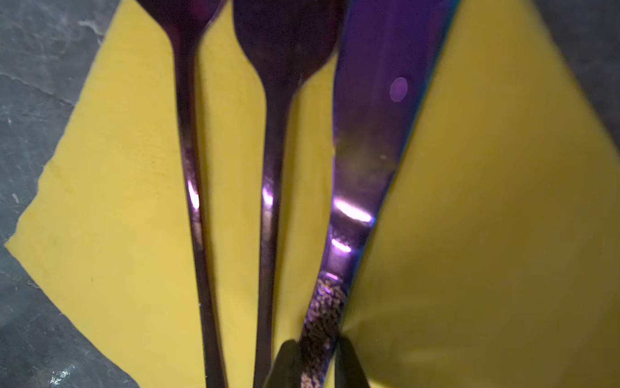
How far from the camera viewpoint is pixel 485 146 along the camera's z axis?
0.059 metres

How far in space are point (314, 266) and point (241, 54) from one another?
0.054 m

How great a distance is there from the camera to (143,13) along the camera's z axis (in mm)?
77

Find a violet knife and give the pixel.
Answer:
(381, 90)

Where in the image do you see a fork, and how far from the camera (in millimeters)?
[276, 90], 69 millimeters

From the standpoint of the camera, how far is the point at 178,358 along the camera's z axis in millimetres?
134

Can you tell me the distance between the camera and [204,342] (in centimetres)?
11.9

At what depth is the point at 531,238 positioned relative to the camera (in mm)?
61

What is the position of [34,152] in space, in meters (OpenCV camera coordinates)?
(-0.108, -0.015, 0.123)

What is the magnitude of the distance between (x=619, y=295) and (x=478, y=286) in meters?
0.025

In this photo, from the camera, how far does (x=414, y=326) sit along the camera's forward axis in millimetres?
80

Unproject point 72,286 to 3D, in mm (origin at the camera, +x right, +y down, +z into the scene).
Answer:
(-108, 39, 143)

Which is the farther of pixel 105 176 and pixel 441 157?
pixel 105 176

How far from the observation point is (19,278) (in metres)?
0.176

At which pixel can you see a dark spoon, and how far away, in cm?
[187, 114], 8.1 cm

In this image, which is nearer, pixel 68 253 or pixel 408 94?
pixel 408 94

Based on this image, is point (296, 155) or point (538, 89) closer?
point (538, 89)

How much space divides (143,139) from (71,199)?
52mm

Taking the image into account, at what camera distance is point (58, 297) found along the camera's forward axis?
150 mm
